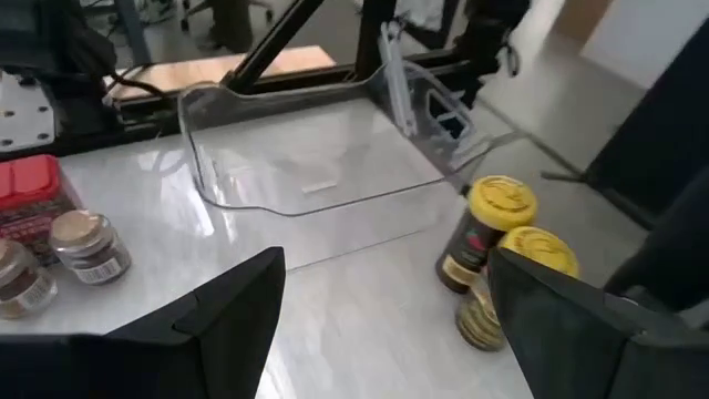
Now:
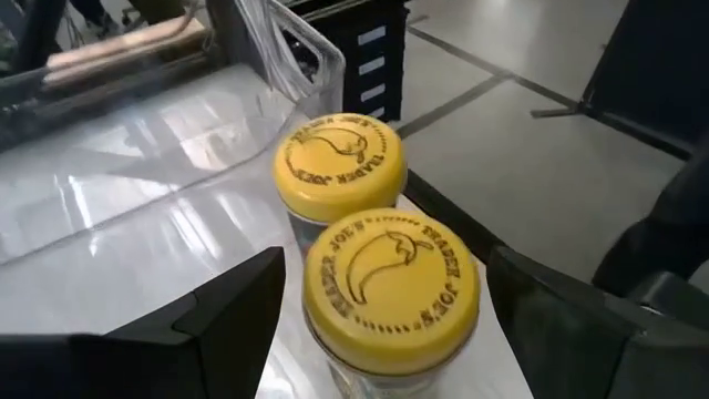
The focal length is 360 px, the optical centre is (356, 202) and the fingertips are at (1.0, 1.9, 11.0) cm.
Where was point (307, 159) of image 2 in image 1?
[493, 196]
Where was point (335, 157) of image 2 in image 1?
[506, 199]
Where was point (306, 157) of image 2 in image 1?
[492, 195]
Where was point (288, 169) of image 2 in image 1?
[483, 198]
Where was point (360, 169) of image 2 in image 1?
[520, 208]
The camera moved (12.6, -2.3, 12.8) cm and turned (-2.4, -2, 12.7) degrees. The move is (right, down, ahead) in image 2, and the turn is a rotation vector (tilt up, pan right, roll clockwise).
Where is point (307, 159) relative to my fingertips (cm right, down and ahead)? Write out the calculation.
In image 1: (493, 196)
Lens distortion: small
With the camera's turn undone = (493, 196) rotated by (2.4, 2, -12.7) degrees = (502, 149)
Shift in x = 502 - 307 = 195 px
Pixels from centre = 502 - 356 = 146 px
Depth = (focal length * move right - pixels from centre * move ahead) / shift = (360 * 12.6 - 146 * 12.8) / 195 = (4536 - 1868.8) / 195 = 2667.2 / 195 = 13.7 cm
Right of the camera = (x - centre x) * depth / focal length = (307 - 356) * 13.7 / 360 = -1.9 cm
Down from the camera = (y - centre y) * depth / focal length = (159 - 202) * 13.7 / 360 = -1.6 cm
From the fingertips = (right, down, depth) - fingertips = (-1.9, -1.6, 13.7) - (1.0, 1.9, 11.0) = (-2.9, -3.5, 2.7) cm
Between the fingers? no
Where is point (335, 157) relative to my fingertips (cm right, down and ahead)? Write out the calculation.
In image 1: (506, 199)
Lens distortion: small
With the camera's turn undone = (506, 199) rotated by (2.4, 2, -12.7) degrees = (515, 149)
Shift in x = 515 - 335 = 180 px
Pixels from centre = 515 - 356 = 159 px
Depth = (focal length * move right - pixels from centre * move ahead) / shift = (360 * 12.6 - 159 * 12.8) / 180 = (4536 - 2035.2) / 180 = 2500.8 / 180 = 13.9 cm
Right of the camera = (x - centre x) * depth / focal length = (335 - 356) * 13.9 / 360 = -0.8 cm
Down from the camera = (y - centre y) * depth / focal length = (157 - 202) * 13.9 / 360 = -1.7 cm
From the fingertips = (right, down, depth) - fingertips = (-0.8, -1.7, 13.9) - (1.0, 1.9, 11.0) = (-1.8, -3.6, 2.9) cm
Between the fingers? no
